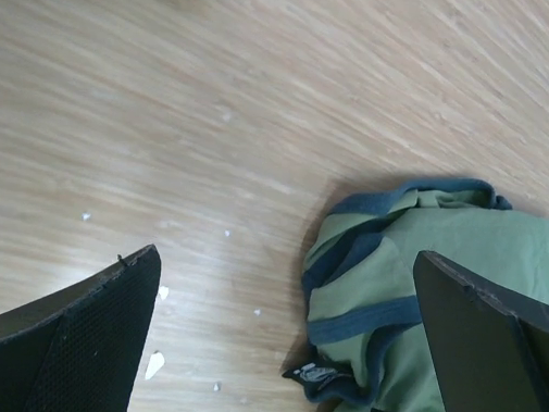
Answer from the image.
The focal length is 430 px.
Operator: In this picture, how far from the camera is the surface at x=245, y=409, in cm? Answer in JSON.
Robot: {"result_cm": 29}
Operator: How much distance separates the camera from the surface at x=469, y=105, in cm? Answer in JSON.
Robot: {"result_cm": 36}
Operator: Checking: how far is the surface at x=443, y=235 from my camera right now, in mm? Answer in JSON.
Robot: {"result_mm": 321}
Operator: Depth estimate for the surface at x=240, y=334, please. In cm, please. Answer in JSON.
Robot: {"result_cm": 28}
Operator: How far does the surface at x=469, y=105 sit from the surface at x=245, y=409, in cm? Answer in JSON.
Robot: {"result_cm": 30}
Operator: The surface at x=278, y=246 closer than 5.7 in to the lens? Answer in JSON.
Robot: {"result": false}
